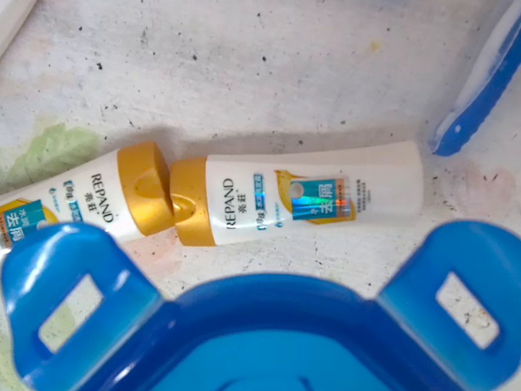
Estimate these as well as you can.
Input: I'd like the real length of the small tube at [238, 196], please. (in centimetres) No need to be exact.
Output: 12 cm
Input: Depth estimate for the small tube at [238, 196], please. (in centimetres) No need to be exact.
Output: 19 cm
